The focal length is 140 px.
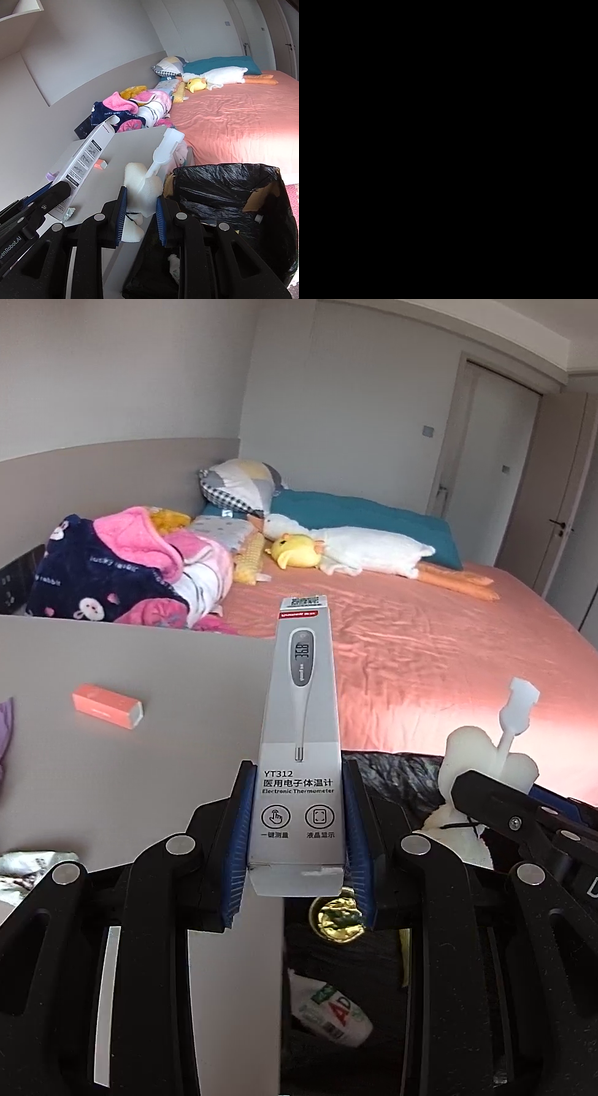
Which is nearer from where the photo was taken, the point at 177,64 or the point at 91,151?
the point at 91,151

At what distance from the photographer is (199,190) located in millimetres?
396

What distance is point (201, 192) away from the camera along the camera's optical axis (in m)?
0.398

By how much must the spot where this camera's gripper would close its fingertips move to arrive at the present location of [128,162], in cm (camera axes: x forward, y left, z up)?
(21.4, 4.5, 1.0)

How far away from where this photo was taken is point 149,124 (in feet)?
2.464

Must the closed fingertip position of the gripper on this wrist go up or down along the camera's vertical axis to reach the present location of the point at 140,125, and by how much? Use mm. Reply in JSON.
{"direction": "up", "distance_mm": 144}

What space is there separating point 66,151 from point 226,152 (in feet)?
2.699

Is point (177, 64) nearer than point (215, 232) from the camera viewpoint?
No

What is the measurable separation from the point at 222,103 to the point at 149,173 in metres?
1.077

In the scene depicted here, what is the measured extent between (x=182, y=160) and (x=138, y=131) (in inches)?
9.33

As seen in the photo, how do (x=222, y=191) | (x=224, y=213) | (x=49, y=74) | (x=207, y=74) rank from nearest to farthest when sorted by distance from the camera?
(x=222, y=191) → (x=224, y=213) → (x=49, y=74) → (x=207, y=74)

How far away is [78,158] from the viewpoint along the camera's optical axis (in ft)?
0.476

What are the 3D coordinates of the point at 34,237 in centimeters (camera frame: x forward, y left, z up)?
(5.9, 7.9, -6.1)

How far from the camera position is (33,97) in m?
0.434

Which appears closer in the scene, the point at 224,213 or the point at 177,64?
the point at 224,213

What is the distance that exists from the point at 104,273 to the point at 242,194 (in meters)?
0.404

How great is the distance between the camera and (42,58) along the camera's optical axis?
433 millimetres

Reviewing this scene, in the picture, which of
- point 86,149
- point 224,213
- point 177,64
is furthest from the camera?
point 177,64

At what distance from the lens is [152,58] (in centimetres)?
164.8

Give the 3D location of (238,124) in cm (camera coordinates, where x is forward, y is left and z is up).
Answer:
(71.7, -53.5, 15.2)

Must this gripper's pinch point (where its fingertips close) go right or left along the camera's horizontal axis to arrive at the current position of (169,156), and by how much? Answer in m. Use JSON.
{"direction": "right", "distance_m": 0.022}

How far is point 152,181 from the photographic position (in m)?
0.111

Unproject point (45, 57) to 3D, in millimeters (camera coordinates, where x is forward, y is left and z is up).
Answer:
(449, 510, 475)

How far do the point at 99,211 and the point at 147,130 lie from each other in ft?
0.875

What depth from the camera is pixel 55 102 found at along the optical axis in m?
0.542

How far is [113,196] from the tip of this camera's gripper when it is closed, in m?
0.169

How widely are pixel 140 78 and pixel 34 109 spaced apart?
1.094 meters
